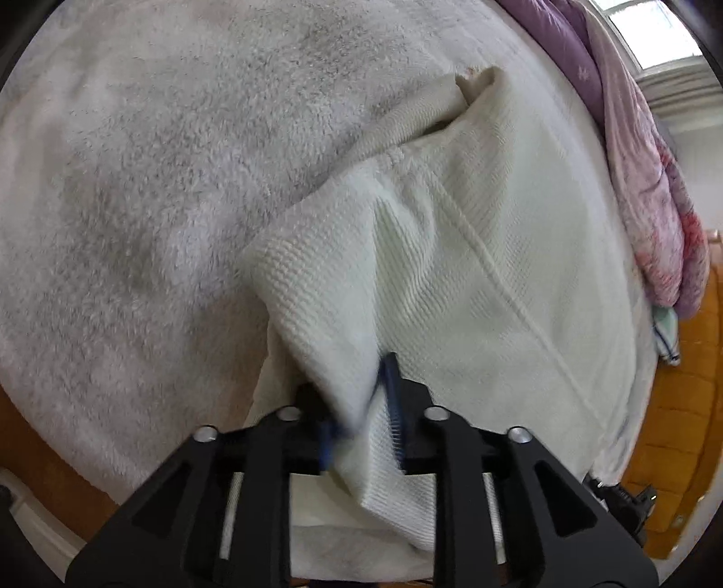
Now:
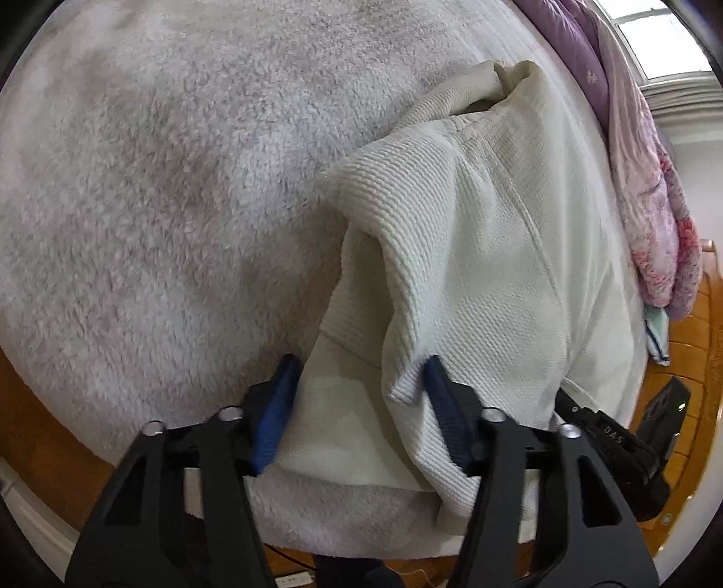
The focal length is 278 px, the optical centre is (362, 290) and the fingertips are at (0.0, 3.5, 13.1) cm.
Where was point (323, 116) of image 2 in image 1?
[254, 175]
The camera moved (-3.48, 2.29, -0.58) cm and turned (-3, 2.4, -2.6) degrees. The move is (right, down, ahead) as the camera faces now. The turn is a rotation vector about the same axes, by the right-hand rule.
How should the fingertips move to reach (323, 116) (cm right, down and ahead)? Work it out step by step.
Match in image 1: (254, 175)
Lens distortion: too large to triangulate
Estimated depth ≈ 11.8 cm
Right of the camera ≈ -1.9 cm
Down from the camera ≈ -8.7 cm
From the fingertips = (right, down, depth) - fingertips = (-1.9, -8.7, 11.8) - (0.0, 3.5, 13.1) = (-1.9, -12.2, -1.3) cm
Is that point where the fingertips would close? no
